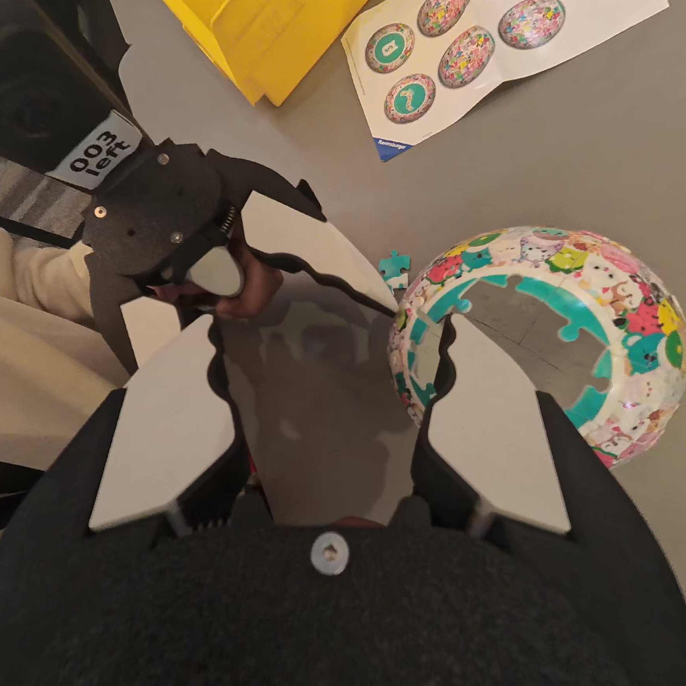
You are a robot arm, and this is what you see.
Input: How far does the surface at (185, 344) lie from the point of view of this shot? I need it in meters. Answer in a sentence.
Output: Measured from the camera, the surface at (185, 344) is 0.100 m away.
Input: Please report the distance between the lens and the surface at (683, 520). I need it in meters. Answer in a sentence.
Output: The surface at (683, 520) lies at roughly 0.196 m from the camera.
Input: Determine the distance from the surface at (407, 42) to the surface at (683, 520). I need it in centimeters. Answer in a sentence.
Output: The distance separating the surface at (407, 42) and the surface at (683, 520) is roughly 41.5 cm.
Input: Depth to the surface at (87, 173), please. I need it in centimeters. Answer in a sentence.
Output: In this image, the depth of the surface at (87, 173) is roughly 13.8 cm.
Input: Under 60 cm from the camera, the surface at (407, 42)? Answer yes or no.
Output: yes
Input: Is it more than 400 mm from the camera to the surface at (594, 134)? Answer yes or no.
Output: no
